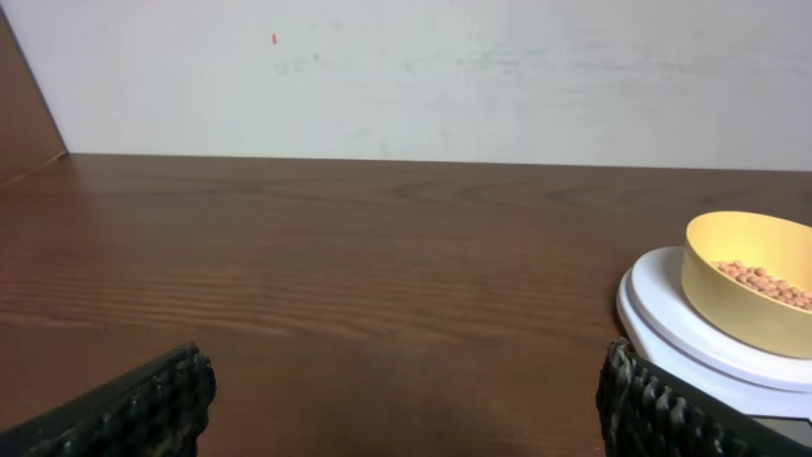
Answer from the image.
1. Distance and direction, both horizontal and vertical, from the gripper's aim to the scale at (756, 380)? [centimeters]
right: 21.8, then down: 12.6
2. gripper pushed 50 centimetres where it points... still short of the small round pale yellow bowl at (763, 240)? Return a boolean.
False
3. remaining end effector advance to the scale? [centimeters]
11.8
4. Exercise: find the lateral displacement from the fingertips to the small round pale yellow bowl. [centimeters]
right: 27.4
